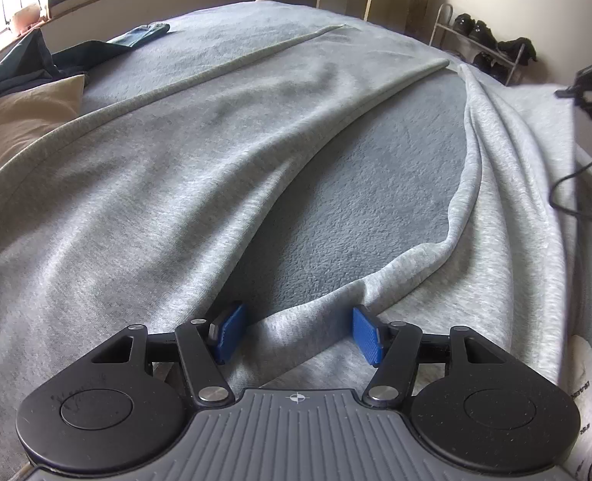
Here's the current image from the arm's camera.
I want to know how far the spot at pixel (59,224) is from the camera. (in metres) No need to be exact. It's 0.17 m away.
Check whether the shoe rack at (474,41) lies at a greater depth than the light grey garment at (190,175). Yes.
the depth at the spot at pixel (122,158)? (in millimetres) Roughly 205 mm.
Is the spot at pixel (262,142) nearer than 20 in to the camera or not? Yes.
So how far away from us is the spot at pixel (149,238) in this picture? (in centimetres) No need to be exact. It's about 17 cm away.
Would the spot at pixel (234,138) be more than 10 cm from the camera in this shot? Yes.
